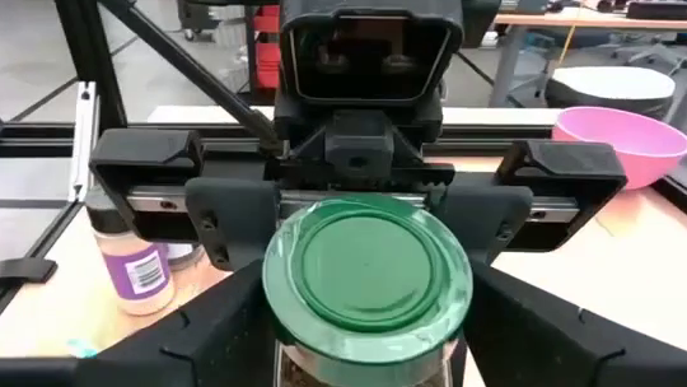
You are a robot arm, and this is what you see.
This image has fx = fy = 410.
[INFO] distance the spot at (x=90, y=332) to the spot at (x=304, y=1) (centimetres): 33.4
[INFO] closer: the spot at (x=452, y=50) or the spot at (x=90, y=332): spot at (x=452, y=50)
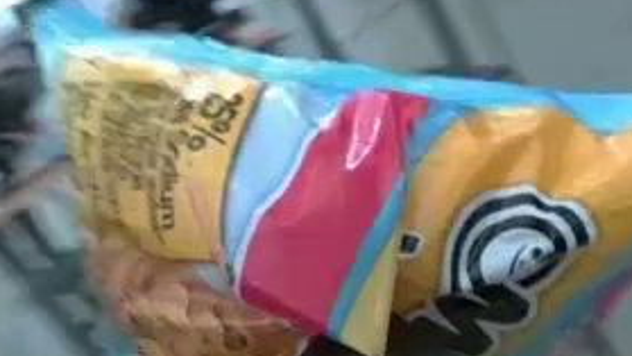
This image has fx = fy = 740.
[INFO] distance the spot at (x=476, y=166) to the spot at (x=159, y=159) (centimetres): 4.9
[INFO] closer: the spot at (x=372, y=30) or the spot at (x=370, y=171): spot at (x=370, y=171)
